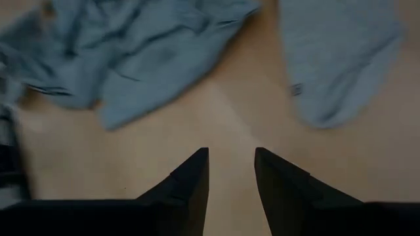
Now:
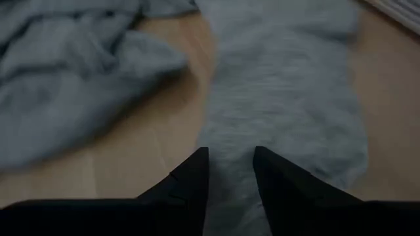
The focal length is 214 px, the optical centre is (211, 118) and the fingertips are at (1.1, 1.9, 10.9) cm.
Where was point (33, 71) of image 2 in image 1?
[158, 38]
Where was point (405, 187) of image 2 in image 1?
out of view
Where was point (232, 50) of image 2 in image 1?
out of view
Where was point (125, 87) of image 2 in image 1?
[223, 33]
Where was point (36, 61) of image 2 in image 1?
[159, 31]
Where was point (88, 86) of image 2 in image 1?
[198, 39]
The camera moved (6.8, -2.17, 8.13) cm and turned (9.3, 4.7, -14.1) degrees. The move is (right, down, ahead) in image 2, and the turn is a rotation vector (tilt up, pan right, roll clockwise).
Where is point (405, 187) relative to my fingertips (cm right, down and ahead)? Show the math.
Match in image 1: out of view, so can't triangulate
Depth ≈ 9.3 cm
Right of the camera ≈ 8.6 cm
Down from the camera ≈ 3.0 cm
Offset = (right, down, depth) - fingertips = (8.6, 3.0, 9.3) - (1.1, 1.9, 10.9) = (7.5, 1.1, -1.6) cm
Would the fingertips close on that exact spot? no
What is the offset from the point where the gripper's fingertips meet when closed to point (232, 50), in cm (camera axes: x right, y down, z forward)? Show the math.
Match in image 1: out of view, so can't triangulate
Depth ≈ 13.9 cm
Right of the camera = (x - centre x) * depth / focal length = (232 - 211) * 13.9 / 214 = 1.4 cm
Down from the camera = (y - centre y) * depth / focal length = (50 - 118) * 13.9 / 214 = -4.4 cm
Offset = (right, down, depth) - fingertips = (1.4, -4.4, 13.9) - (1.1, 1.9, 10.9) = (0.3, -6.3, 3.0) cm
Would the fingertips close on that exact spot? no
